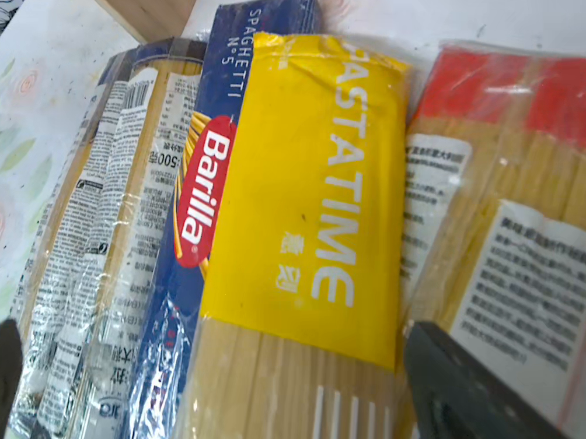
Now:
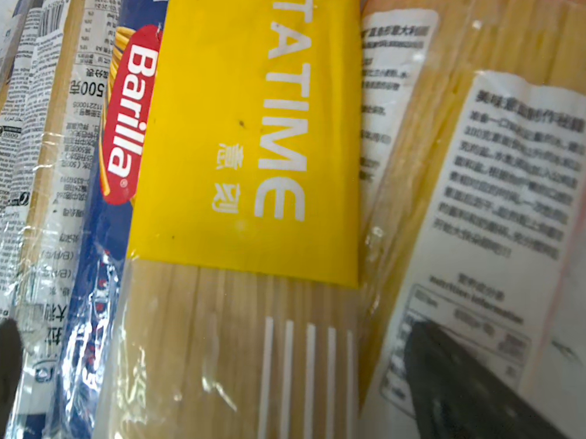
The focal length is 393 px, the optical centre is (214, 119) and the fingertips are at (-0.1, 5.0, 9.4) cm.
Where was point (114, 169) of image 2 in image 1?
[186, 236]
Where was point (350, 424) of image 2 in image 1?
out of view
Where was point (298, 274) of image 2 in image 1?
[345, 352]
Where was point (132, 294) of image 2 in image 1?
[203, 348]
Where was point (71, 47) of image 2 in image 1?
[153, 122]
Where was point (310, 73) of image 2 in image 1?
[362, 181]
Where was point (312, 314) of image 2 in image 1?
[356, 388]
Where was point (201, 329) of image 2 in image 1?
[262, 386]
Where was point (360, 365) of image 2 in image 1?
[394, 438]
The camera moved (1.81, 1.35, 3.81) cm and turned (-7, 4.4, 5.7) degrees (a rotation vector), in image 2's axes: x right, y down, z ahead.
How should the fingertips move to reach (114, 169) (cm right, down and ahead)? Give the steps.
Match in image 1: (186, 236)
Lens distortion: small
Corrected for the turn = (186, 236) rotated by (7, -4.4, -5.7) degrees = (166, 190)
Disparity in x = 166 - 114 = 52 px
Pixels from centre = 166 - 214 = -48 px
Depth = (focal length * move right - pixels from centre * move ahead) / disparity = (393 * 1.81 - (-48) * 3.81) / 52 = (711.33 - (-182.88)) / 52 = 894.21 / 52 = 17.2 cm
Right of the camera ~ -4.4 cm
Down from the camera ~ 2.0 cm
From the fingertips = (right, down, depth) - fingertips = (-4.4, 2.0, 17.2) - (-0.1, 5.0, 9.4) = (-4.3, -3.0, 7.8) cm
Is that point where the fingertips would close? no
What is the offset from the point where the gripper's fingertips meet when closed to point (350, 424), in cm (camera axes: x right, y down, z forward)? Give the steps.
Match in image 1: out of view, so can't triangulate
Depth ~ 11.2 cm
Right of the camera ~ 3.9 cm
Down from the camera ~ 8.1 cm
From the fingertips = (right, down, depth) - fingertips = (3.9, 8.1, 11.2) - (-0.1, 5.0, 9.4) = (4.0, 3.1, 1.8) cm
Is that point where the fingertips would close? no
